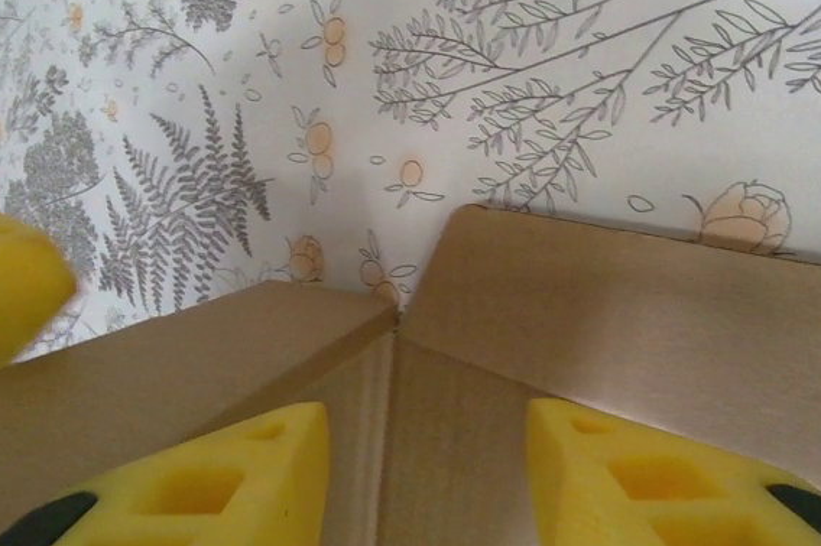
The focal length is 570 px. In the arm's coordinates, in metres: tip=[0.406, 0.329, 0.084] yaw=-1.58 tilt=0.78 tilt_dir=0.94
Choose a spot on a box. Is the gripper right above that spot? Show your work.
Box: pixel (742, 353)
Going straight down, the gripper lands at: (583, 347)
Gap right in the image ≈ 0.035 m
Gap up in the image ≈ 0.003 m
Image right, in the arm's axes = (cos(yaw), sin(yaw)) = (cos(-1.58), sin(-1.58)) = (-0.009, -1.000)
Image up, in the arm's axes = (-sin(yaw), cos(yaw)) = (1.000, -0.009)
Move = gap right × image right + gap up × image up = 0.035 × (-0.009, -1.000) + 0.003 × (1.000, -0.009) = (0.003, -0.035) m
Goal = tip + move = (0.406, 0.329) + (0.003, -0.035) = (0.409, 0.294) m
Length of the move = √(0.003² + (-0.035)²) = 0.035 m
Lined up (within 0.02 m)? 0.035 ≥ 0.02, so no
